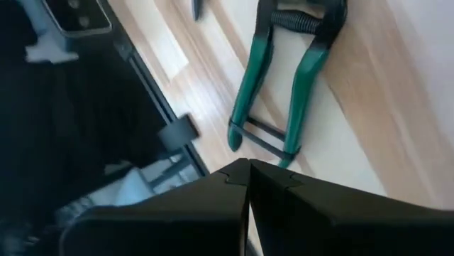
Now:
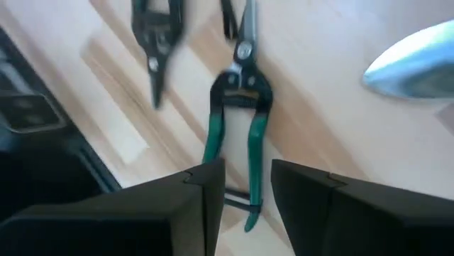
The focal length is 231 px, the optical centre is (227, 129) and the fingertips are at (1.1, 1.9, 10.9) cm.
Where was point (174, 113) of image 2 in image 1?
[215, 25]
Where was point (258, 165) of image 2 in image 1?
[302, 109]
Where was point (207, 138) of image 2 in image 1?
[247, 63]
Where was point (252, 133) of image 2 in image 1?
[303, 68]
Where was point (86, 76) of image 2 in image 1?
out of view
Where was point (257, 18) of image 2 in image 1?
out of view
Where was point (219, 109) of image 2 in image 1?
[266, 32]
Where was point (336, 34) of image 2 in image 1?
out of view
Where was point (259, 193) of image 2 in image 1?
[296, 141]
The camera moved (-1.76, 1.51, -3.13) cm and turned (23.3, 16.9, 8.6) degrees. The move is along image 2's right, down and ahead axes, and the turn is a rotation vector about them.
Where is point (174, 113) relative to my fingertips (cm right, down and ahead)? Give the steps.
Same point in image 1: (215, 25)
Lens distortion: small
Corrected for the turn = (215, 25) rotated by (-23.3, -16.9, -8.6) degrees = (139, 130)
Disparity in x = 139 − 174 = -35 px
Pixels from centre = 139 − 227 = -88 px
Depth = (focal length × move right − pixels from centre × move ahead) ÷ disparity = (231 × (-1.76) − (-88) × (-3.13)) ÷ (-35) = (-406.56 − 275.44) ÷ (-35) = -682 ÷ (-35) = 19.5 cm
Right of the camera = (x − centre x) × depth ÷ focal length = (174 − 227) × 19.5 ÷ 231 = -4.5 cm
Down from the camera = (y − centre y) × depth ÷ focal length = (113 − 129) × 19.5 ÷ 231 = -1.4 cm
From the fingertips = (right, down, depth) − fingertips = (-4.5, -1.4, 19.5) − (1.1, 1.9, 10.9) = (-5.6, -3.3, 8.6) cm
Between the fingers? no
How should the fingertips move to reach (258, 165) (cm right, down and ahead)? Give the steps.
Same point in image 1: (302, 109)
Lens distortion: small
Corrected for the turn = (302, 109) rotated by (-23.3, -16.9, -8.6) degrees = (236, 199)
Disparity in y = 199 − 165 = 34 px
Pixels from centre = 199 − 129 = 70 px
Depth = (focal length × move down − pixels from centre × move ahead) ÷ disparity = (231 × 1.51 − 70 × (-3.13)) ÷ 34 = (348.81 − (-219.1)) ÷ 34 = 567.91 ÷ 34 = 16.7 cm
Right of the camera = (x − centre x) × depth ÷ focal length = (258 − 227) × 16.7 ÷ 231 = 2.2 cm
Down from the camera = (y − centre y) × depth ÷ focal length = (165 − 129) × 16.7 ÷ 231 = 2.6 cm
From the fingertips = (right, down, depth) − fingertips = (2.2, 2.6, 16.7) − (1.1, 1.9, 10.9) = (1.1, 0.7, 5.8) cm
Between the fingers? no
